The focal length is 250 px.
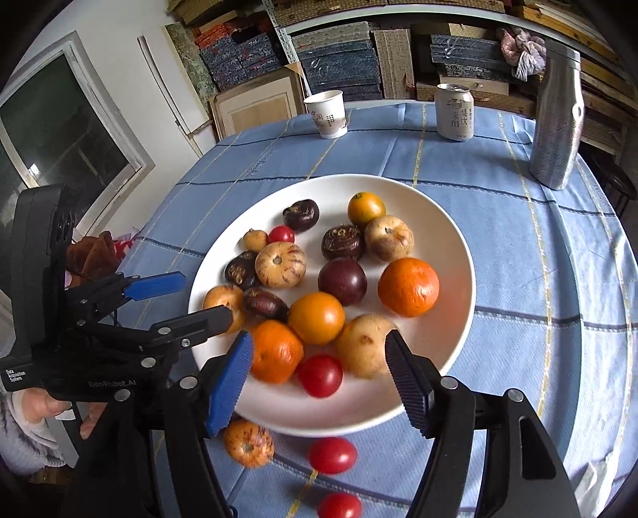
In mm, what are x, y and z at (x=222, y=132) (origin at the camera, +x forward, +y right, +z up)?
(1306, -633, 895)

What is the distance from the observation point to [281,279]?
0.21m

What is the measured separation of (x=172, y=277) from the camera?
19.5 cm

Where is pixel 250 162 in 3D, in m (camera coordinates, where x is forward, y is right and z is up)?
(0.454, -0.145, 0.225)

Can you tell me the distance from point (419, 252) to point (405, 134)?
273 millimetres

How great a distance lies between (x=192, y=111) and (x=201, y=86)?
0.647 ft

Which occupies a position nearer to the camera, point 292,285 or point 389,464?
point 389,464

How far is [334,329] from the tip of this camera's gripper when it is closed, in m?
0.03

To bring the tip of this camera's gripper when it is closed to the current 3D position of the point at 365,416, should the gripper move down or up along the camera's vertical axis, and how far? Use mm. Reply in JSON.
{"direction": "down", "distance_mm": 53}

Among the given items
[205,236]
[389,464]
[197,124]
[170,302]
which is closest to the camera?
[389,464]

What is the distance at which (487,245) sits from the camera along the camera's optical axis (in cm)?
20.4

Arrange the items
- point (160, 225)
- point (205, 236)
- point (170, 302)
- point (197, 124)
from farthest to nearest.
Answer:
point (197, 124)
point (160, 225)
point (205, 236)
point (170, 302)

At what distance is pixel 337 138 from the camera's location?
41.3cm

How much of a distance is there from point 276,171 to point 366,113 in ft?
0.78

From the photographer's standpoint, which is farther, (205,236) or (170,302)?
(205,236)

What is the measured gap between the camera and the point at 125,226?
0.98m

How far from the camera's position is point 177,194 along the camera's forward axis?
466mm

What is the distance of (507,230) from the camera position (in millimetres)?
204

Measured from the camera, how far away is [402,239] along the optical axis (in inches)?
7.60

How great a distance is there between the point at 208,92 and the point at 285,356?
1.75 metres

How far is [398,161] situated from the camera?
1.037ft

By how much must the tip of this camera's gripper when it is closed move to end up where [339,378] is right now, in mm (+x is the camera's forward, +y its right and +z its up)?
(25, 12, -35)

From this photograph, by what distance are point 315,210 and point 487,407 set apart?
9.26 inches

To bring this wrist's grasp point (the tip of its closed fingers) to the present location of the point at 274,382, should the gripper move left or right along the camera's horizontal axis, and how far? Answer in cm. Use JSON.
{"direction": "left", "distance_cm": 3.4}

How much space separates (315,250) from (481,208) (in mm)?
195

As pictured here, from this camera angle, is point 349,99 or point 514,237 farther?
point 349,99

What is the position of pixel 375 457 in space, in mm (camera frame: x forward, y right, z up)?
(137, 39, -134)
